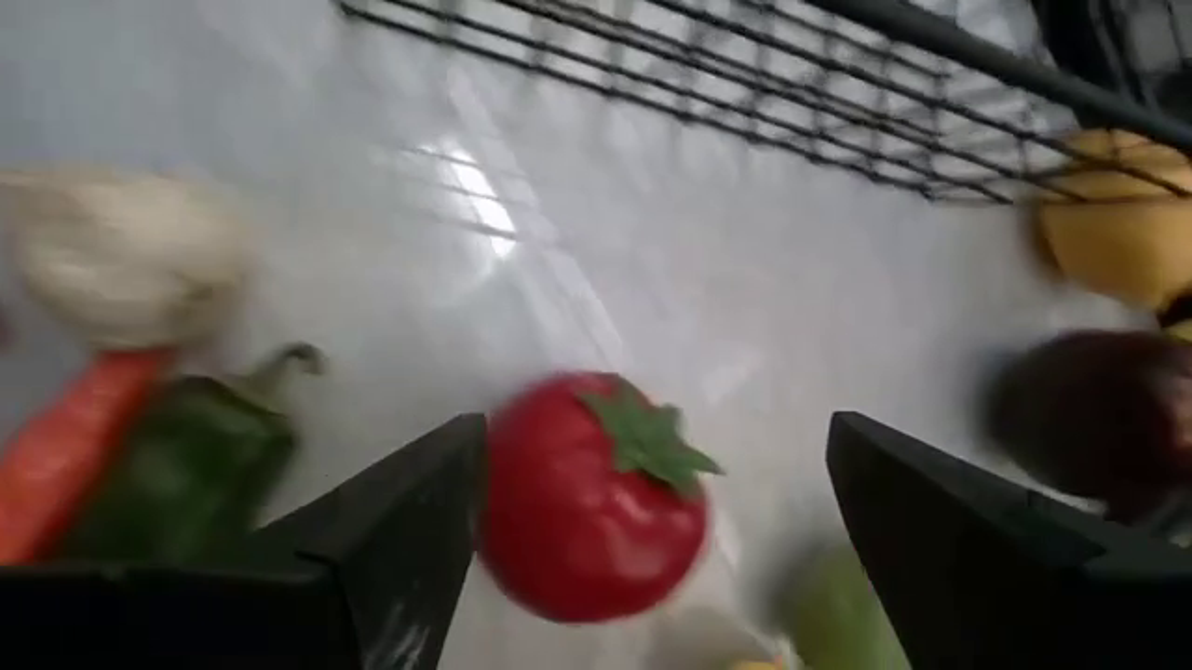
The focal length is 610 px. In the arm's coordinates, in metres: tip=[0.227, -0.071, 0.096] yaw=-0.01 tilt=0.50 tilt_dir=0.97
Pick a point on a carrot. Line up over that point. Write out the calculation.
Carrot: at (60, 449)
Spot straight below the gripper: (583, 417)
Gap right in the picture ≈ -0.129 m
Gap up in the picture ≈ -0.007 m
Picture right, in the arm's axes = (cos(yaw), sin(yaw)) = (cos(-0.01), sin(-0.01)) = (1.000, -0.010)
Picture up, in the arm's axes = (-sin(yaw), cos(yaw)) = (0.010, 1.000)
Move = gap right × picture right + gap up × picture up = -0.129 × (1.000, -0.010) + (-0.007) × (0.010, 1.000) = (-0.129, -0.006) m
Target = tip + move = (0.227, -0.071) + (-0.129, -0.006) = (0.098, -0.077) m
Length of the move = √((-0.129)² + (-0.006)²) = 0.129 m
Lined up before the move (within 0.02 m)? 0.129 ≥ 0.02, so no
